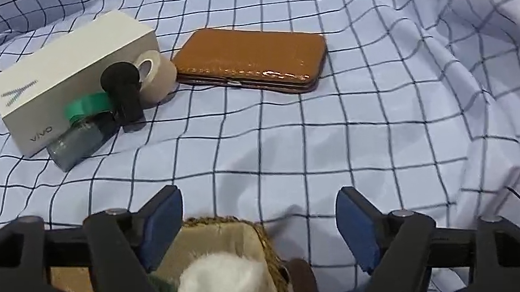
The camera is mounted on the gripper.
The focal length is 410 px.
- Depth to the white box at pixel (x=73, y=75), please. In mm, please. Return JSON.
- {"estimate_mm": 356}
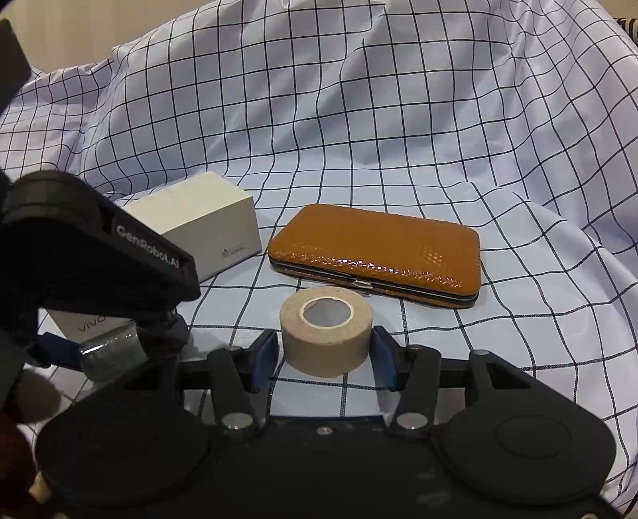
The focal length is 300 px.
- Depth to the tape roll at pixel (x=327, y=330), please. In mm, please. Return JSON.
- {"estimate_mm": 125}
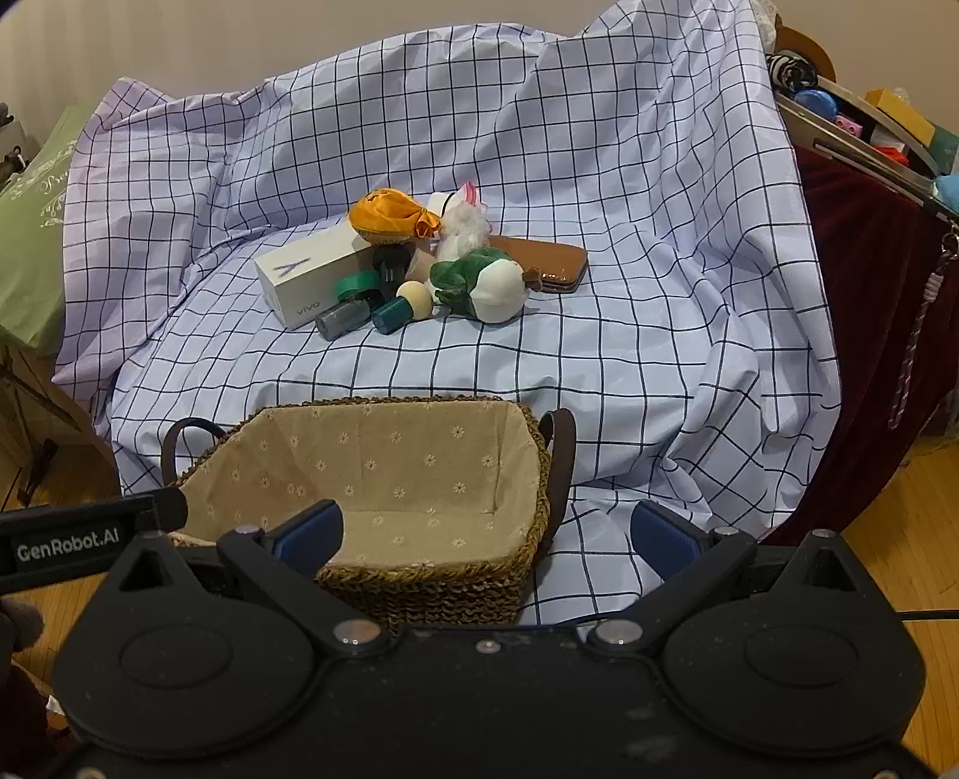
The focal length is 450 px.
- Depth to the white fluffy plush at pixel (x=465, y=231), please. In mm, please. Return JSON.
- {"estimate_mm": 423}
